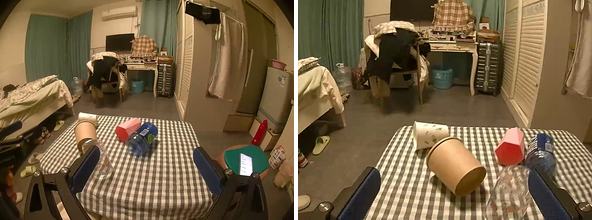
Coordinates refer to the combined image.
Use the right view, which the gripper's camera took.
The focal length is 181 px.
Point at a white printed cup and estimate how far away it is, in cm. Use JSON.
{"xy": [430, 134], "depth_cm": 42.6}
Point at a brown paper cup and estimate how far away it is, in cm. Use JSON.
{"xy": [456, 166], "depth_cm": 29.9}
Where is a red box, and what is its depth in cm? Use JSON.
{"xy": [510, 146], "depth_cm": 38.2}
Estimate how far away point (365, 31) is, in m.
2.546
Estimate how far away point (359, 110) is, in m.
1.863
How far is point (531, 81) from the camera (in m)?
1.443
